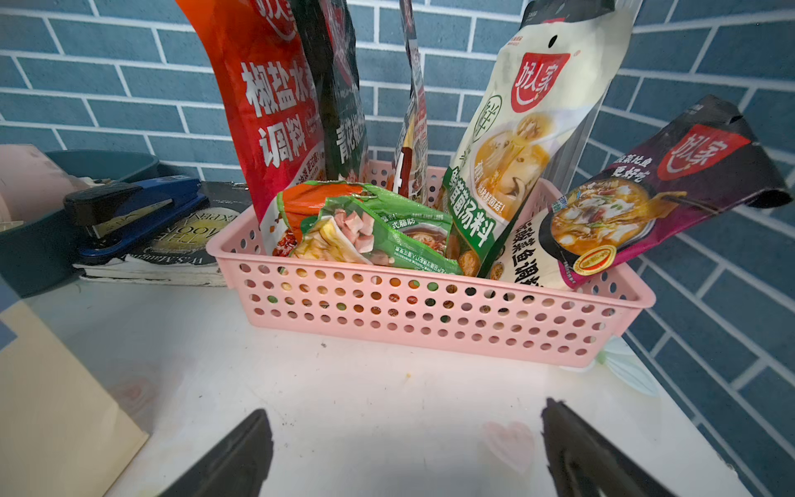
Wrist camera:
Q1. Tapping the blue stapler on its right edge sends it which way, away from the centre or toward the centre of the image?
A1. away from the centre

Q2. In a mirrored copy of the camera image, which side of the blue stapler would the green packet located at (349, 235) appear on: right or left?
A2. left

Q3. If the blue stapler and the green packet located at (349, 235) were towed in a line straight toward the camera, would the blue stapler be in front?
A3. no

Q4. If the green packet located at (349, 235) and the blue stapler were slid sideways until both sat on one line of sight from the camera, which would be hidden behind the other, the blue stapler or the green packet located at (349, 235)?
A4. the blue stapler

